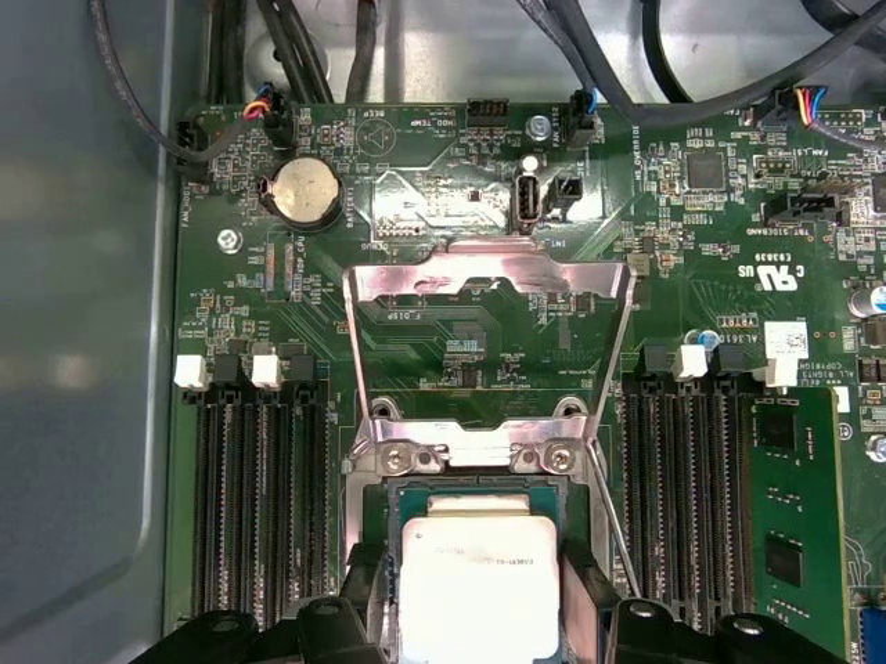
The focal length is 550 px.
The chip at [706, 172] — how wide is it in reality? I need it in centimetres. 1.2 cm.
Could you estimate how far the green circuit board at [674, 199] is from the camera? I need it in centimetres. 16.9 cm.
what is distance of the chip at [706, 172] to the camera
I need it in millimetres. 169 mm.
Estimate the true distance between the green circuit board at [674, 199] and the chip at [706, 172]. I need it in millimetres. 13 mm.
